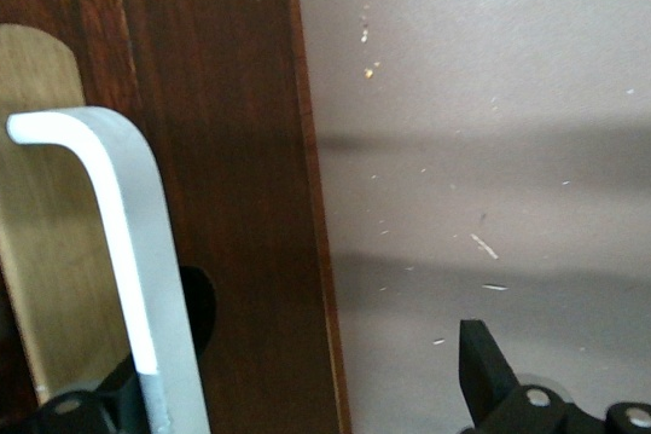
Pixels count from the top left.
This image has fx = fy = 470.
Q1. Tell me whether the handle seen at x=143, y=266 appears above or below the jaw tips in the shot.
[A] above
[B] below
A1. A

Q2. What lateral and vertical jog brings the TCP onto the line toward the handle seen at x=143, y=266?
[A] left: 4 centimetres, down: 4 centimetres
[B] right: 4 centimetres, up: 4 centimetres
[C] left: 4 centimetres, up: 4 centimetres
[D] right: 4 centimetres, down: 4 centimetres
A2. C

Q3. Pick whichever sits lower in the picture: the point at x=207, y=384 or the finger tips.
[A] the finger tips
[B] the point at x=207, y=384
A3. B

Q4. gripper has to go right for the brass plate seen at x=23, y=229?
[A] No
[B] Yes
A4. A

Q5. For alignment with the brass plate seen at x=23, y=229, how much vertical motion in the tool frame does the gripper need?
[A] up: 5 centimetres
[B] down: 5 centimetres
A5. A

